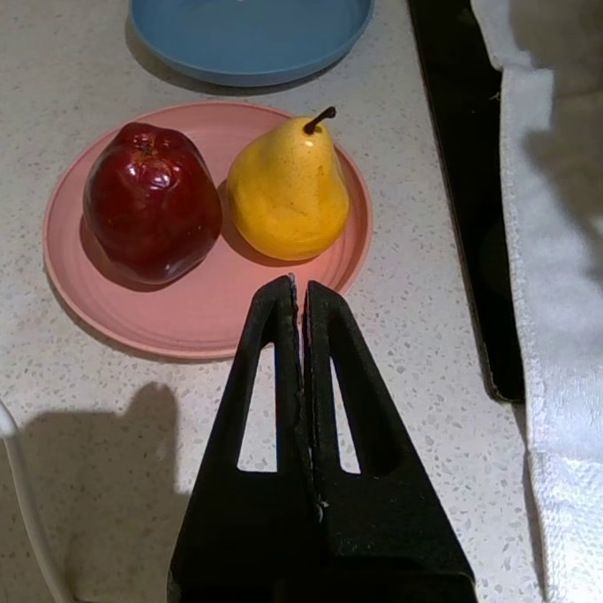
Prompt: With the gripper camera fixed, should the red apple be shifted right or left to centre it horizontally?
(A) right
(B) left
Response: A

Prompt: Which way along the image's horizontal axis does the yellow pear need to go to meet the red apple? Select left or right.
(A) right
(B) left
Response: B

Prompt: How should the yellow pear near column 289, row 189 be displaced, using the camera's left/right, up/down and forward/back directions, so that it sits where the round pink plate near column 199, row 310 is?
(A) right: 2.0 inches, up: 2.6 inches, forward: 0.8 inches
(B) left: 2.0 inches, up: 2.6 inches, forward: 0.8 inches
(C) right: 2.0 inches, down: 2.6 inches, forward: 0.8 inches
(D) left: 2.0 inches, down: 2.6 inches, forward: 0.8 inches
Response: D

